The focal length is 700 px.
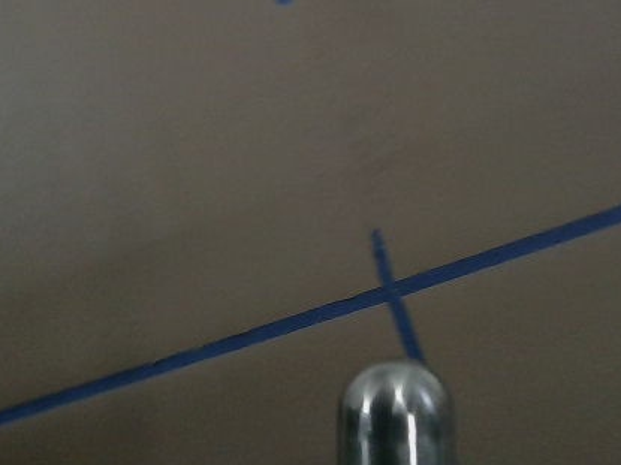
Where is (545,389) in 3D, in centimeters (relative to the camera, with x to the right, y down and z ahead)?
(13.5, 9.0, 39.9)

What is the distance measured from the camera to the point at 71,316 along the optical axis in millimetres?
483

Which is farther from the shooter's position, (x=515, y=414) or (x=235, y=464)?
(x=235, y=464)

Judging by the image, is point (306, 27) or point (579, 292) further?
point (306, 27)

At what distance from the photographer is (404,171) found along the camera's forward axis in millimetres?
433

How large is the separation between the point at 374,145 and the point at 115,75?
19.4 centimetres

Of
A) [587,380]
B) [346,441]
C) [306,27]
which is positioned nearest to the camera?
[346,441]

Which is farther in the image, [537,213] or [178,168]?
[178,168]

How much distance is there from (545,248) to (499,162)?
0.06 metres

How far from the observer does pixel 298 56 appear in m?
0.46

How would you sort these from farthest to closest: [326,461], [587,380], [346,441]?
[326,461], [587,380], [346,441]

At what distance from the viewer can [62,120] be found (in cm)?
50.1

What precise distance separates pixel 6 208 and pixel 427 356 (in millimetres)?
311

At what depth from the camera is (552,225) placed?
406 mm

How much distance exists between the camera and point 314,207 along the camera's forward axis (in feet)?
1.46

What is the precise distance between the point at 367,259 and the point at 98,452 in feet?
0.71

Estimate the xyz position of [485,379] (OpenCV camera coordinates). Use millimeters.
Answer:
(103, 86, 409)

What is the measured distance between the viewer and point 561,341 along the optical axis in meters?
0.40

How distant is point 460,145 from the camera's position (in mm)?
425

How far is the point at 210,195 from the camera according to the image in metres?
0.47

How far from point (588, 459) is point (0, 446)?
37.7 cm

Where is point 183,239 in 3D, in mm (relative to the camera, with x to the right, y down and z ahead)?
(-84, 5, 467)

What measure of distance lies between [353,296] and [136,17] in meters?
0.25
